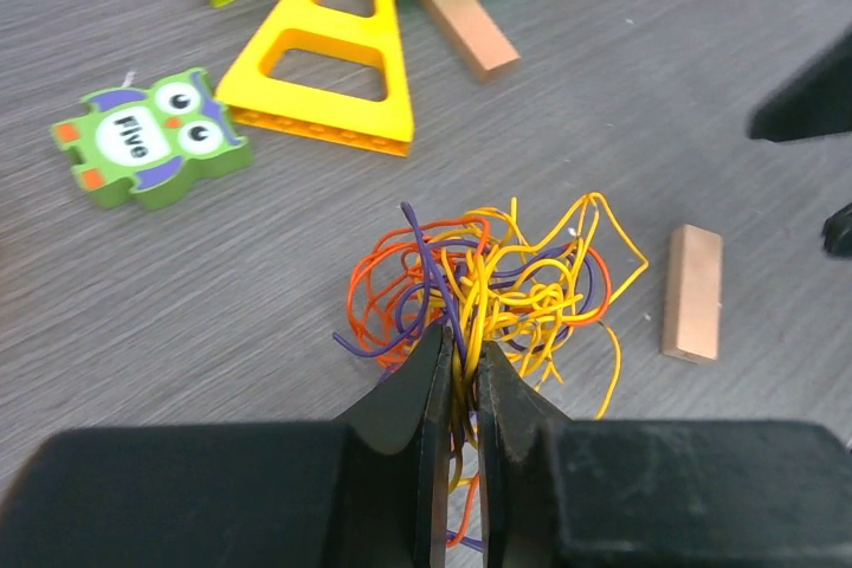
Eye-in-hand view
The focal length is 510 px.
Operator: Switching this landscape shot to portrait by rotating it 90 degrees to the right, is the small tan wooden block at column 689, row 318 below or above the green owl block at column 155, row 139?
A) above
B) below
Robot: B) below
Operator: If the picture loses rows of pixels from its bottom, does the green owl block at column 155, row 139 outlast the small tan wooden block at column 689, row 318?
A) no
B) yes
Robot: B) yes
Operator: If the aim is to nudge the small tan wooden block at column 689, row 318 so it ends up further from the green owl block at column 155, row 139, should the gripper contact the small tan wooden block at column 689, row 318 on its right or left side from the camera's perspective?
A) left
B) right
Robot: A) left
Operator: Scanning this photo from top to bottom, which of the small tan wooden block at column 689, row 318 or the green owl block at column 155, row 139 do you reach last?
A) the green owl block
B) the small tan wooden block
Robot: B) the small tan wooden block
